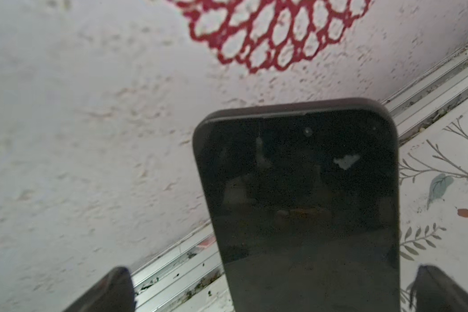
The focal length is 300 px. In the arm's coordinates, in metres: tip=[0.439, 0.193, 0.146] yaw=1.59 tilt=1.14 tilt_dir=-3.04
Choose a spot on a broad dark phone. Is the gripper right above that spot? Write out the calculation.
Broad dark phone: pixel (298, 166)
Going straight down, the gripper lands at: (290, 302)
Gap right in the picture ≈ 0.011 m
Gap up in the picture ≈ 0.031 m
Picture right, in the arm's axes = (cos(yaw), sin(yaw)) = (cos(1.59), sin(1.59)) = (-0.019, 1.000)
Picture up, in the arm's axes = (-sin(yaw), cos(yaw)) = (-1.000, -0.019)
Move = gap right × picture right + gap up × picture up = 0.011 × (-0.019, 1.000) + 0.031 × (-1.000, -0.019) = (-0.031, 0.010) m
Target = tip + move = (0.439, 0.193) + (-0.031, 0.010) = (0.408, 0.203) m
Length of the move = √((-0.031)² + 0.010²) = 0.033 m
Lined up (within 0.02 m)? 0.033 ≥ 0.02, so no
